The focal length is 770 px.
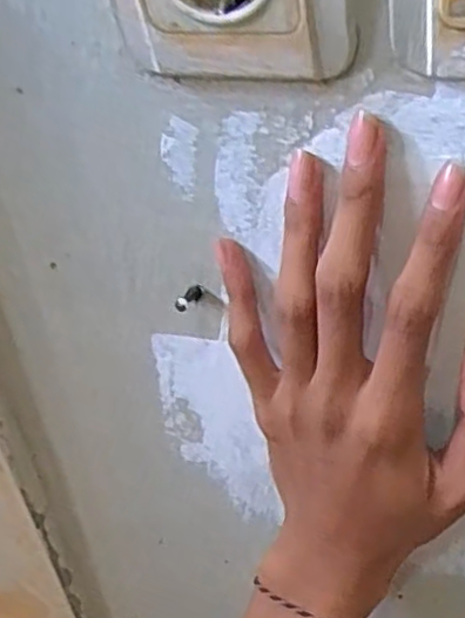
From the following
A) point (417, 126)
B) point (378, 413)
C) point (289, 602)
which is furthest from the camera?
point (289, 602)

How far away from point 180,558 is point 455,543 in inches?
6.80

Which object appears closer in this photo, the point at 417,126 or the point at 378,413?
the point at 417,126

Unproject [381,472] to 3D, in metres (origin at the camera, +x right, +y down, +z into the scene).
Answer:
(0.059, 0.064, 0.292)

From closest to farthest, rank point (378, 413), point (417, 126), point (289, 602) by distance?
point (417, 126) < point (378, 413) < point (289, 602)

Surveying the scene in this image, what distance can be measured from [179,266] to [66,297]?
6.4 centimetres

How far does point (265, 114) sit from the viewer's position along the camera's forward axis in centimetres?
27.4

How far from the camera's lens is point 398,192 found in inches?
10.63

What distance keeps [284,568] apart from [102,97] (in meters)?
0.206

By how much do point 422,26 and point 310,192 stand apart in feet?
0.215

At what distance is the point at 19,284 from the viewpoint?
364 millimetres

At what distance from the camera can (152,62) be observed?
0.277m

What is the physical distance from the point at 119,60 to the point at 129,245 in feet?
0.245

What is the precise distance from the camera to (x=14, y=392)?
40.8cm

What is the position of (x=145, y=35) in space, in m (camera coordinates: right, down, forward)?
(-0.027, -0.088, 0.271)

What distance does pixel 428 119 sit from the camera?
0.831 feet

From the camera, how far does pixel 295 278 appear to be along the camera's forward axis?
283mm

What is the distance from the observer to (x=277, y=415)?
0.316m

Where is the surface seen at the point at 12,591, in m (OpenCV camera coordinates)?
(-0.146, 0.188, 0.500)

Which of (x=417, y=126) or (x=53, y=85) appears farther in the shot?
(x=53, y=85)

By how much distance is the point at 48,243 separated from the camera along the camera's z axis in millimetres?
345

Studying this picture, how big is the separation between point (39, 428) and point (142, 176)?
175mm
